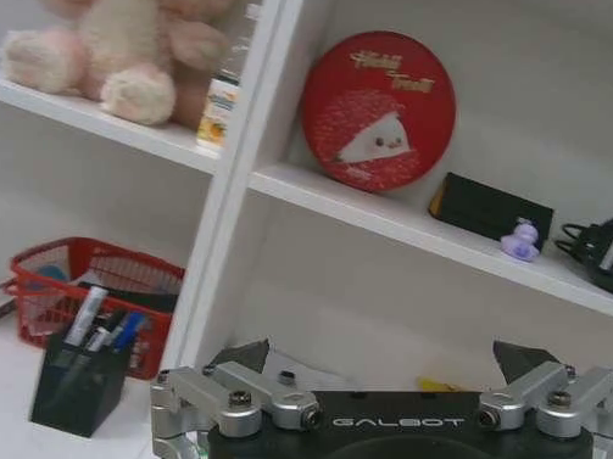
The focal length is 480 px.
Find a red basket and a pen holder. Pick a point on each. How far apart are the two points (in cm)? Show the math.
Red basket: at (49, 301), depth ≈ 63.0 cm
Pen holder: at (81, 382), depth ≈ 52.7 cm
Gap in the image plane ≈ 12.9 cm
Depth gap = 63.0 - 52.7 = 10.3 cm
Distance = sqrt(gap in the image plane^2 + depth gap^2) = sqrt(12.9^2 + 10.3^2) = 16.5 cm
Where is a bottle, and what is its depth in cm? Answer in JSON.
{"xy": [224, 85], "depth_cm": 54.7}
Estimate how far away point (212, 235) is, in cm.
54.1
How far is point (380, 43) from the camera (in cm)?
64.4
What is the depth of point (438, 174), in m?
0.751
